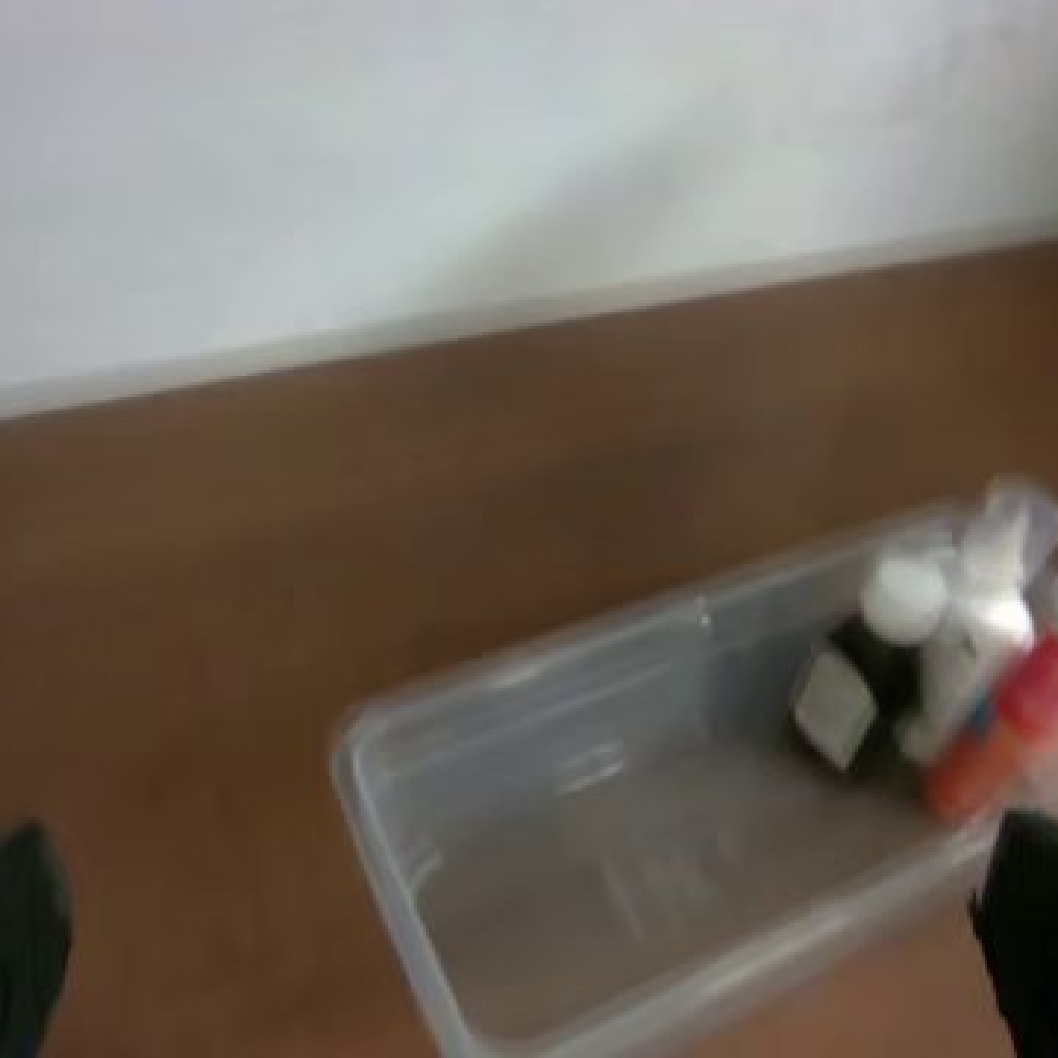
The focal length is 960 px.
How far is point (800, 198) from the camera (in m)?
0.725
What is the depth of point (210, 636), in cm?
47.6
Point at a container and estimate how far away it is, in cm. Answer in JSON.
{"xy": [630, 862], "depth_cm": 41.3}
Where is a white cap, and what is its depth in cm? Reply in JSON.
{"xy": [903, 592], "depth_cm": 38.3}
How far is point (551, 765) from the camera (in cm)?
41.9
